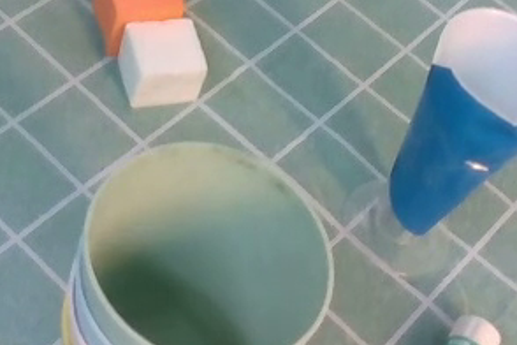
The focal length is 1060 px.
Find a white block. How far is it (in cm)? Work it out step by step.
Position in the image: (160, 57)
Opposite edges: (121, 67), (205, 58)
Span in the image = sqrt((205 - 121)^2 + (67 - 58)^2) = 84 px
True span ≈ 4.2 cm
Depth = focal length * true span / span in the image = 1060 * 4.2 / 84 = 53.0 cm
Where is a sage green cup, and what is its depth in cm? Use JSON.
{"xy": [204, 259], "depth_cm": 38.1}
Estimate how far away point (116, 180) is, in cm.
33.8
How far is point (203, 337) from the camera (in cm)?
39.6
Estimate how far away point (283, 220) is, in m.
0.349
